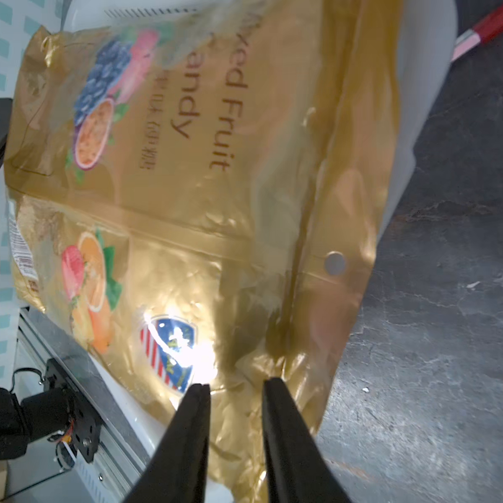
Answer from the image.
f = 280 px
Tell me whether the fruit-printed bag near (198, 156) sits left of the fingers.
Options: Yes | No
Yes
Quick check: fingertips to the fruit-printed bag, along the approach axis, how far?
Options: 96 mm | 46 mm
46 mm
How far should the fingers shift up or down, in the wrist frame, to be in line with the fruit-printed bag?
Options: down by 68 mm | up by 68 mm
up by 68 mm
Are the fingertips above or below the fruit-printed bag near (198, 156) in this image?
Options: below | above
below
